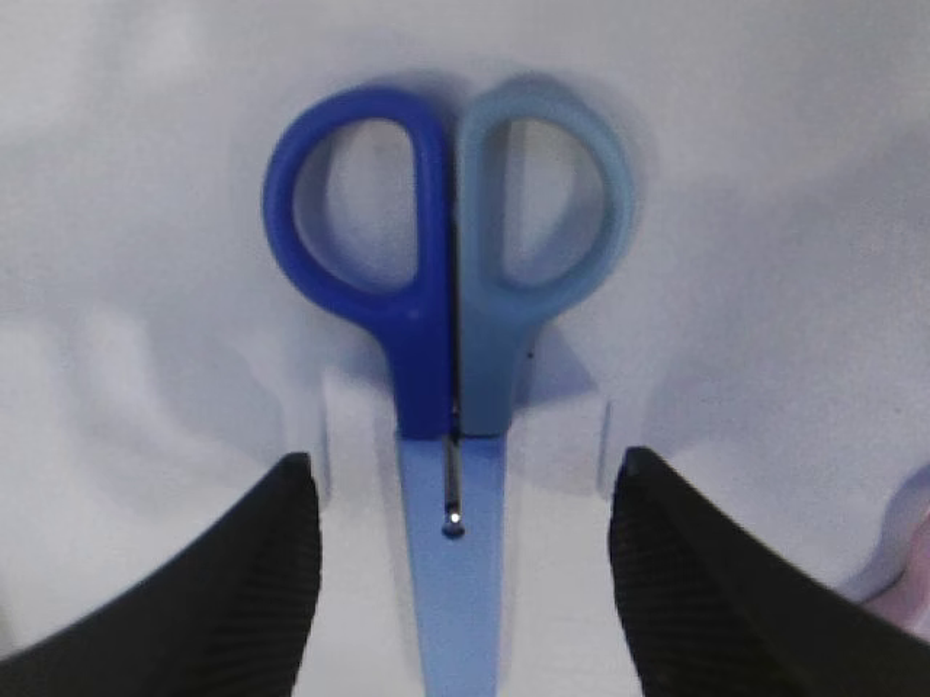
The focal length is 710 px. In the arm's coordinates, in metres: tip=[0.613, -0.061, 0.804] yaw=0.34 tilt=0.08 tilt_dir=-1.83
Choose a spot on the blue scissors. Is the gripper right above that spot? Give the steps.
Blue scissors: at (449, 318)
Spot straight below the gripper: (461, 470)
Gap right in the picture ≈ -0.002 m
Gap up in the picture ≈ 0.028 m
Picture right, in the arm's axes = (cos(yaw), sin(yaw)) = (cos(0.34), sin(0.34)) = (0.943, 0.333)
Picture up, in the arm's axes = (-sin(yaw), cos(yaw)) = (-0.333, 0.943)
Move = gap right × picture right + gap up × picture up = -0.002 × (0.943, 0.333) + 0.028 × (-0.333, 0.943) = (-0.011, 0.026) m
New position = tip + move = (0.613, -0.061) + (-0.011, 0.026) = (0.602, -0.035) m
Distance to move = √((-0.011)² + 0.026²) = 0.028 m
Lined up (within 0.02 m)? 0.028 ≥ 0.02, so no
